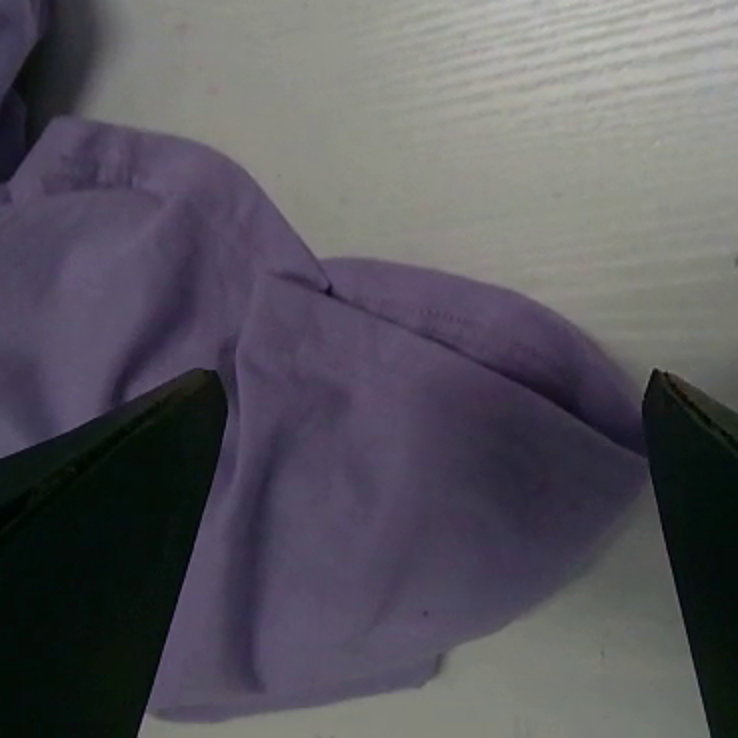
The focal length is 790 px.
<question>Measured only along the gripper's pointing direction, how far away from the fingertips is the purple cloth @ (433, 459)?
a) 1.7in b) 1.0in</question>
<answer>b</answer>
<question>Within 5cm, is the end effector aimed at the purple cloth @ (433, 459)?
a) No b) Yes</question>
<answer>a</answer>
